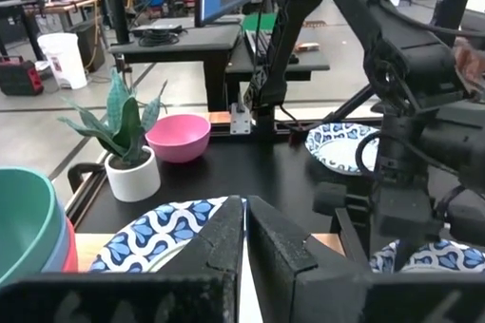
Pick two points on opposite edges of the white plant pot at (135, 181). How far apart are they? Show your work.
Actual size ≈ 9.5 cm
Edges: (108, 181), (157, 170)
Size in pixels = √((157 − 108)² + (181 − 170)²) = 50 px
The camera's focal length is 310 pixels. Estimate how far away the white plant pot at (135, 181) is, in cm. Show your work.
Distance from the camera = focal length × actual size / size in pixels = 310 × 9.5 / 50 = 58.9 cm
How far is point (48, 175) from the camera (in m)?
2.254
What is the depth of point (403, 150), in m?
0.330
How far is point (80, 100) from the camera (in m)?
3.445
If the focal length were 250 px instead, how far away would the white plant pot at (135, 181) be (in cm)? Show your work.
Distance from the camera = focal length × actual size / size in pixels = 250 × 9.5 / 50 = 47.5 cm
